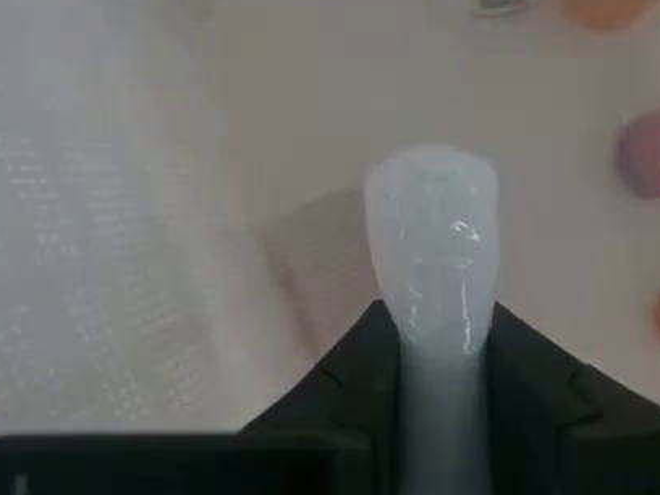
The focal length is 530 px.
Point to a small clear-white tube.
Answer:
(432, 230)

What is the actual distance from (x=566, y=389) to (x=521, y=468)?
13 millimetres

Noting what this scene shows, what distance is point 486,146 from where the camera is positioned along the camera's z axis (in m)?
0.23

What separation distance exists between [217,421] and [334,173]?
138mm

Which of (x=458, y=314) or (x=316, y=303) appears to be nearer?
(x=458, y=314)

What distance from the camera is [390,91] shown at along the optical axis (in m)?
0.24

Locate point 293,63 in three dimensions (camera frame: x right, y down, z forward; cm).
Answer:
(-1.7, -8.6, 25.0)

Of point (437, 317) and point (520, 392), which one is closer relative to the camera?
point (520, 392)

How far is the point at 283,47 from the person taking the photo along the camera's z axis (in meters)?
0.25

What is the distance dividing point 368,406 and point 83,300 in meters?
0.25

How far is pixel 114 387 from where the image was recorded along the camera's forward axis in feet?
0.93

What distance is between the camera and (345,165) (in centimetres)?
24.8

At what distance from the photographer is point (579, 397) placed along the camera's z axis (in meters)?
0.07

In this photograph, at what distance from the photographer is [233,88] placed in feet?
0.84

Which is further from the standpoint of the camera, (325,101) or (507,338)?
(325,101)

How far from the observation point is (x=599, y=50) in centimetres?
22.0

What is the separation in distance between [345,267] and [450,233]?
152 mm

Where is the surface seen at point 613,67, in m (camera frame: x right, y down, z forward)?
(0.123, -0.078, 0.219)
